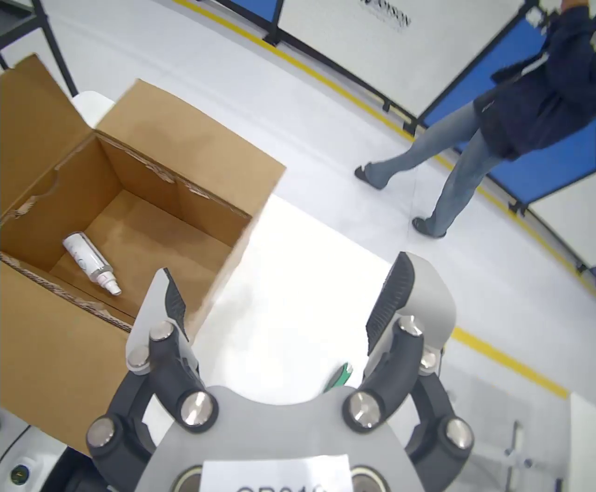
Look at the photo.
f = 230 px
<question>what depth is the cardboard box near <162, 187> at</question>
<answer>16.3 in.</answer>
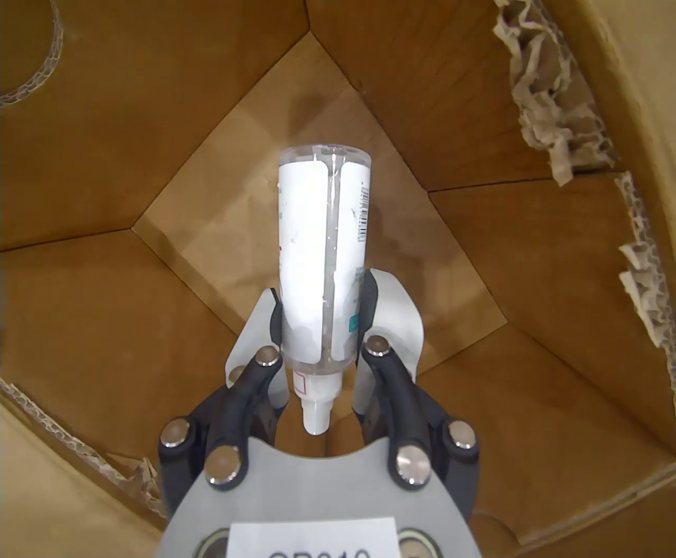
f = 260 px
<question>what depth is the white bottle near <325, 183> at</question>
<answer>3.6 in.</answer>
